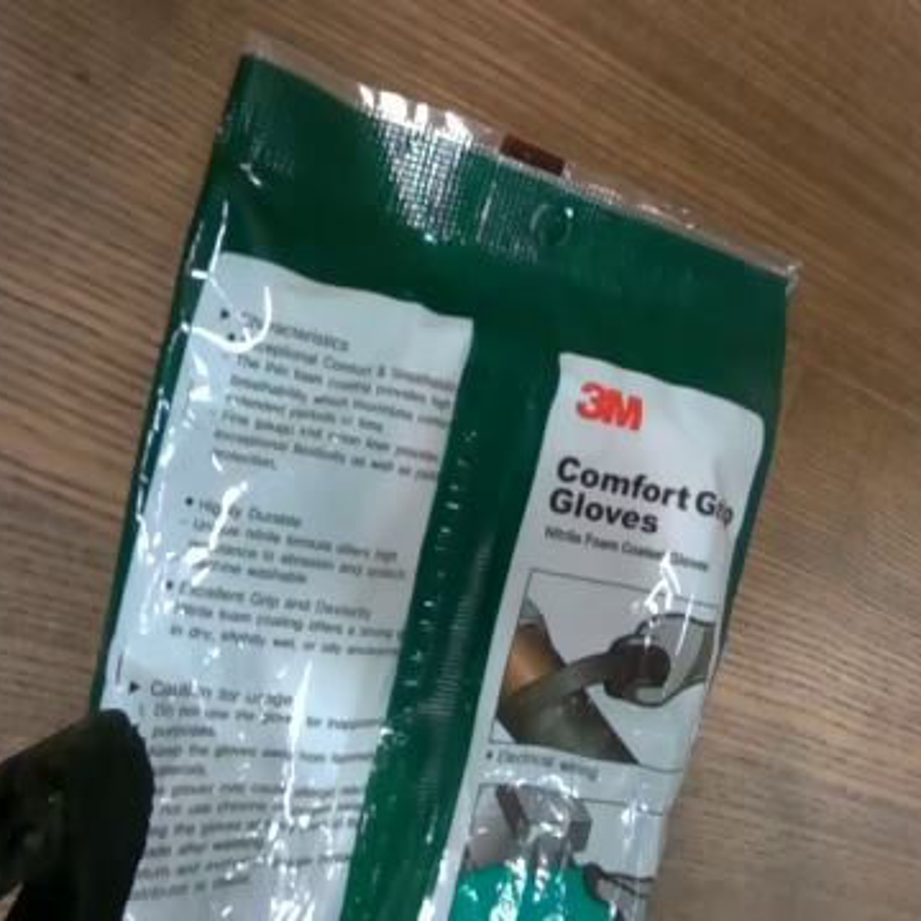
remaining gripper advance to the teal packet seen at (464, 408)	89 millimeters
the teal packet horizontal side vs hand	Left
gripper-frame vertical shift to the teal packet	Up by 6 millimeters
